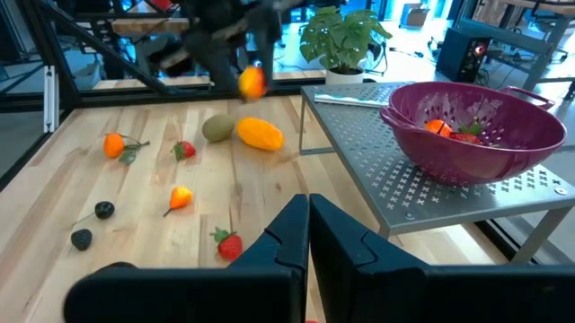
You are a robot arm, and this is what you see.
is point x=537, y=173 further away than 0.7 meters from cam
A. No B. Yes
A.
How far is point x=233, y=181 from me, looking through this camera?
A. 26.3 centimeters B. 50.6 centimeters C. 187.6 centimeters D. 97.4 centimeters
B.
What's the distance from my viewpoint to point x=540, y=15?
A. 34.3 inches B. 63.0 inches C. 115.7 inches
C.
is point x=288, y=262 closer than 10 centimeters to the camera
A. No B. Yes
B.
